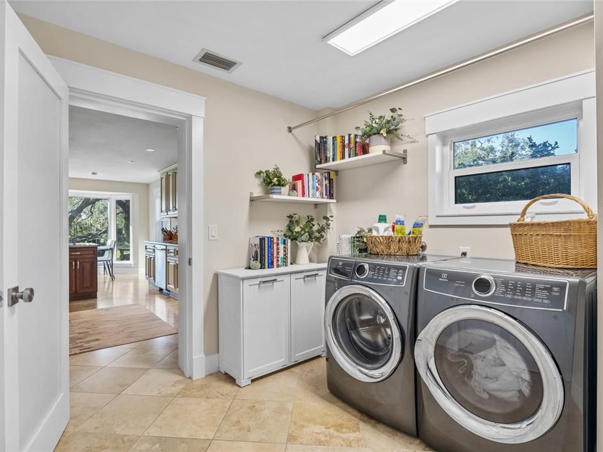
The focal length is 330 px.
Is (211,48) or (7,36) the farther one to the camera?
(211,48)

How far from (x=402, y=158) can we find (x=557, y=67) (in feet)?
3.62

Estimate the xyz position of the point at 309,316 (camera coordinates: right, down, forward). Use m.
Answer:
(0.07, 0.76, 2.77)

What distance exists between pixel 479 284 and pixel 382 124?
5.57ft

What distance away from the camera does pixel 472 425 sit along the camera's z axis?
1.47 meters

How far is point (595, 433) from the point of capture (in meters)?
1.29

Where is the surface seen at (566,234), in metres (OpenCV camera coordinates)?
(1.18, 0.04, 1.49)

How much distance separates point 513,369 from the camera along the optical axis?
137 cm

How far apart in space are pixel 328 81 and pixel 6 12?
2071 mm

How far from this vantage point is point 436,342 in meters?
1.59

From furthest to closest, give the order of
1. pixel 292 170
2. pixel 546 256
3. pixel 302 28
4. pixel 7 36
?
pixel 292 170 → pixel 302 28 → pixel 546 256 → pixel 7 36

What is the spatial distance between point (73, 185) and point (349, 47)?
7.65 meters

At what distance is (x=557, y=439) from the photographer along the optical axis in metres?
1.25

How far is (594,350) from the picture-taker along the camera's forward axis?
1281 millimetres

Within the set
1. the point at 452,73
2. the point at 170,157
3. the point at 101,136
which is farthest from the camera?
the point at 170,157

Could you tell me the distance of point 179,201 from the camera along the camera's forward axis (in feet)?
8.57

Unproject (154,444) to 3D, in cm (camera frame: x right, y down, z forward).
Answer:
(-77, 115, 173)

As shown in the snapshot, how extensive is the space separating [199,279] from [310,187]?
128 cm

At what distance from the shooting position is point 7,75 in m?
1.20

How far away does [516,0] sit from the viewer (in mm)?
1785

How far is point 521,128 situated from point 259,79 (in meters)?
1.97

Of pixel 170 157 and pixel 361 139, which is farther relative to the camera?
pixel 170 157

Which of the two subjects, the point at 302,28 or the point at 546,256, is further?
the point at 302,28
